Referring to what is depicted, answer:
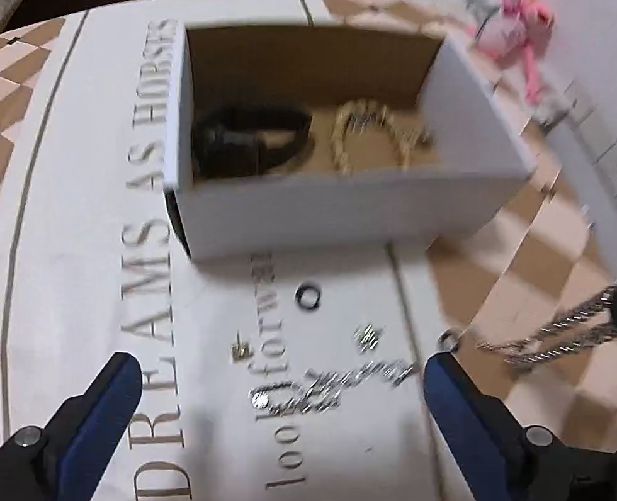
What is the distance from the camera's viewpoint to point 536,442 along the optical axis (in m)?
0.068

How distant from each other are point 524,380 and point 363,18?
0.348m

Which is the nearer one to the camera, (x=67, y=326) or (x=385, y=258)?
(x=67, y=326)

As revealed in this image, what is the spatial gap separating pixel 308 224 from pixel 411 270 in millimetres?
74

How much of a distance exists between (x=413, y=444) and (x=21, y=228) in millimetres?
258

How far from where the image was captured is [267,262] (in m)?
0.207

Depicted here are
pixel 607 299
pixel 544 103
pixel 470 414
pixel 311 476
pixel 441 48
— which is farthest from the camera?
pixel 544 103

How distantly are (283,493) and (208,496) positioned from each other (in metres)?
0.035

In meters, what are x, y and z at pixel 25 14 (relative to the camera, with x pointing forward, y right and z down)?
(0.964, -1.058, -0.911)

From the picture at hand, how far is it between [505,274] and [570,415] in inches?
4.22

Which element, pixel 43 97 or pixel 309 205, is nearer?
pixel 309 205

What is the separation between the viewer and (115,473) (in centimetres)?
14.6

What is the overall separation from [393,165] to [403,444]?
171mm

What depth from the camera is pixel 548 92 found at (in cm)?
71.3

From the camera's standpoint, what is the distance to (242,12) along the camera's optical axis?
0.314 m

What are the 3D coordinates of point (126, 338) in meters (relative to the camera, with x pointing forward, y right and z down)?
(0.176, -0.091, 0.045)

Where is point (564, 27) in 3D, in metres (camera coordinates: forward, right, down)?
(0.616, 0.587, -0.493)

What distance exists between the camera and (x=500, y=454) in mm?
68

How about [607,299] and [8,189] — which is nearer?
[607,299]

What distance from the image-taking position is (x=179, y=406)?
0.548ft

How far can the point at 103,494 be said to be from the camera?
0.139 meters

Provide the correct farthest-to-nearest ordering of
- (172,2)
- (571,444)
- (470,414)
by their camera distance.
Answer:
(172,2) > (571,444) > (470,414)

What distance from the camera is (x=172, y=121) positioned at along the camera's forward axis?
151mm
